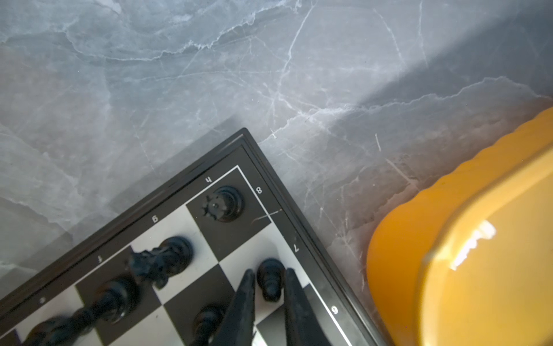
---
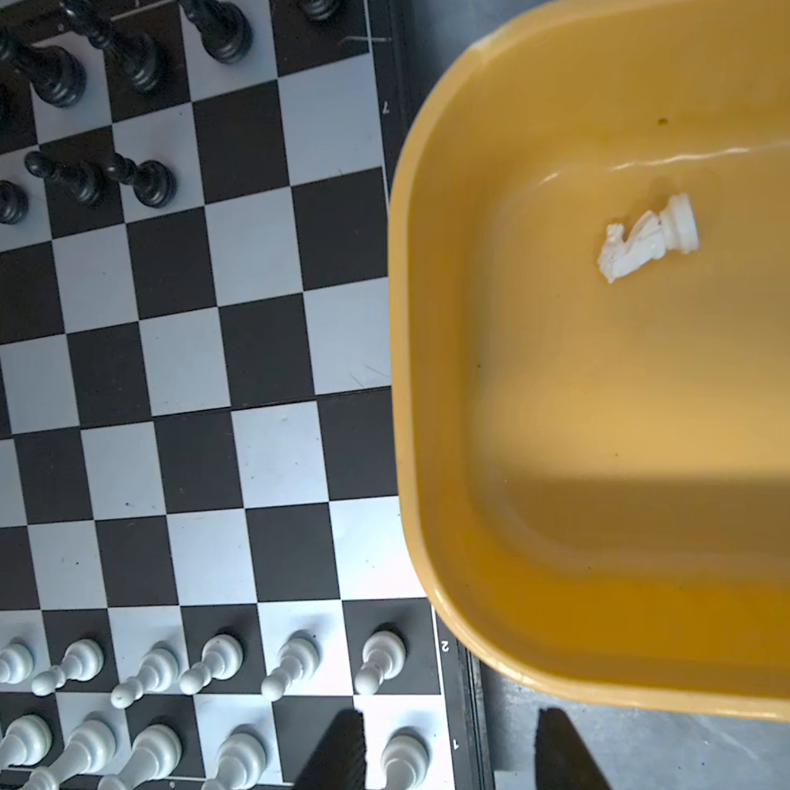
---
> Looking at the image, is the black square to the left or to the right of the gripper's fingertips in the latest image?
left
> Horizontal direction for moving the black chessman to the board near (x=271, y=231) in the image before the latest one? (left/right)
right
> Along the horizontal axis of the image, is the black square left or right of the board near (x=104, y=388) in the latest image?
right
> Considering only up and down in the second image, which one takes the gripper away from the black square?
down
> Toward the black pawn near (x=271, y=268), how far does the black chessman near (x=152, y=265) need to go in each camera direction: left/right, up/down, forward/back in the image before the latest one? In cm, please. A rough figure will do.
5cm right, 1cm down, 2cm forward
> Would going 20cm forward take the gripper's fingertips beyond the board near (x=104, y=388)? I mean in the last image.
yes
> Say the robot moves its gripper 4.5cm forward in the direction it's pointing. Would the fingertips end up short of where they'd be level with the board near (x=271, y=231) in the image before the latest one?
no
